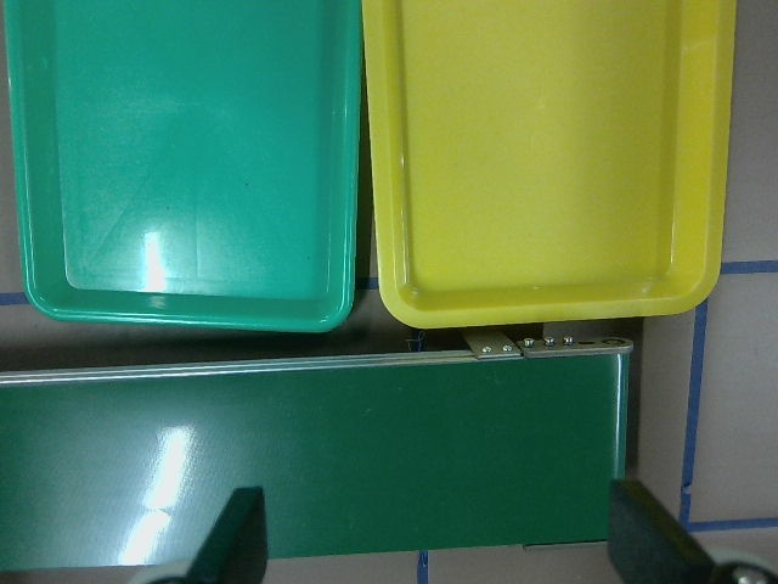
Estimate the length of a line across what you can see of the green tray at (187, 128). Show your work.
Real span ≈ 24.8 cm
Edge pixels: (16, 165), (355, 165)
Span in the image = 355 − 16 = 339 px
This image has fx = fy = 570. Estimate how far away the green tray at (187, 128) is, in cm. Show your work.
Distance = focal length × real span / span in the image = 570 × 24.8 / 339 = 41.7 cm
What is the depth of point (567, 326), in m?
0.47
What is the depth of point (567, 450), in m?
0.42
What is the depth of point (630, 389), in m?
0.48
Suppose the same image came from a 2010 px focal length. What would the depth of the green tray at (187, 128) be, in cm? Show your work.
Distance = focal length × real span / span in the image = 2010 × 24.8 / 339 = 147.0 cm
